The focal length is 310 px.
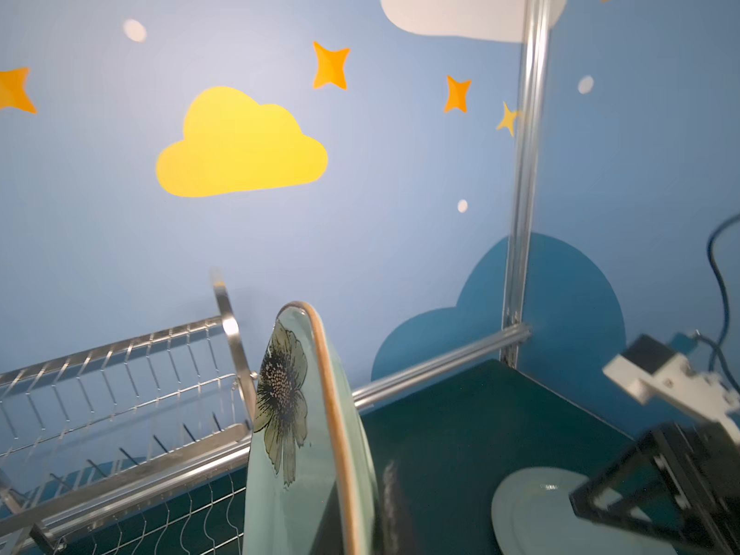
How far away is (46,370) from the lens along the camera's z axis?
41.2 cm

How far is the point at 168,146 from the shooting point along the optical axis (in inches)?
17.35

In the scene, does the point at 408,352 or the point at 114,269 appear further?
the point at 408,352

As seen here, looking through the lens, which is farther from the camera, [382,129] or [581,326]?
[581,326]

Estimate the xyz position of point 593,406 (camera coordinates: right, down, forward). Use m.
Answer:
(0.513, 0.279, 0.704)

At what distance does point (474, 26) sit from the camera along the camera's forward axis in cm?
62.3

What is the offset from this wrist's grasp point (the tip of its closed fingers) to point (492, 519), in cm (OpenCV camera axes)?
(18.8, 27.9, 35.2)

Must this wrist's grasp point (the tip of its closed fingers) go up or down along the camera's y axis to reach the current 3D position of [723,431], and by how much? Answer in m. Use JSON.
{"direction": "down", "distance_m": 0.031}

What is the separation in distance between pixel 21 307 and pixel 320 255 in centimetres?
42.3

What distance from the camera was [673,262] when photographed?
0.55m

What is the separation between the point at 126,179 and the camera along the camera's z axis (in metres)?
0.43

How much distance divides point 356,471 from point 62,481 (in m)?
0.68

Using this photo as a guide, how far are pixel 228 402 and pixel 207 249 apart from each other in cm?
26.8

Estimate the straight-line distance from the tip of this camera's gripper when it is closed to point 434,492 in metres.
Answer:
0.52

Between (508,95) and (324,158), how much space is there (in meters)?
0.44

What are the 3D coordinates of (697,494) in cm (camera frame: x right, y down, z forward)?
(18.7, 11.5, 17.1)

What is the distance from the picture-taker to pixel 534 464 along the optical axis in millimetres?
540

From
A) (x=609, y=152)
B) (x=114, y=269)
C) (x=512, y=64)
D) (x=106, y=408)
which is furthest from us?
(x=512, y=64)

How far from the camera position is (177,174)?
0.45m

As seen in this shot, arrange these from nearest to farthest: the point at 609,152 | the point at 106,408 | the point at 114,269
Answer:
1. the point at 114,269
2. the point at 106,408
3. the point at 609,152

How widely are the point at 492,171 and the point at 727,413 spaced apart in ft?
1.97

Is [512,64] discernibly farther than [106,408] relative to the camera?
Yes

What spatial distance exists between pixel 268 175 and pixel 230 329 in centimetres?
29.1

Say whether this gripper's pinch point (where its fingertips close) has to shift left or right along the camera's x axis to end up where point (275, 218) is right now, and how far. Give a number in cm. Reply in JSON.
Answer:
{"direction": "left", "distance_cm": 15.7}

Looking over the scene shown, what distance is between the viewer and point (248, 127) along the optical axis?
1.582ft

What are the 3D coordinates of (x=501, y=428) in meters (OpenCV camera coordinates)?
(0.268, 0.289, 0.617)

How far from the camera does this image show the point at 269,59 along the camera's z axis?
1.563 ft
